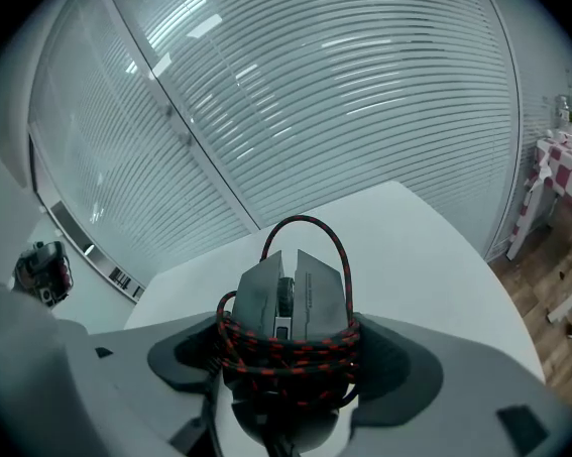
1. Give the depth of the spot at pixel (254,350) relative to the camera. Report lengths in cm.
6.8 centimetres
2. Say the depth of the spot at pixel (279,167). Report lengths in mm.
391 millimetres
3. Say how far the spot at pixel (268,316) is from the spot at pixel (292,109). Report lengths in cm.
40.4 centimetres
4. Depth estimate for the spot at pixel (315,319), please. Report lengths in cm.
7.9 centimetres
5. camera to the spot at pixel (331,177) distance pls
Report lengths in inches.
15.5 inches
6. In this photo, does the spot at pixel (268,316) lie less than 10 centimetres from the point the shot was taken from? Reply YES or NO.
YES
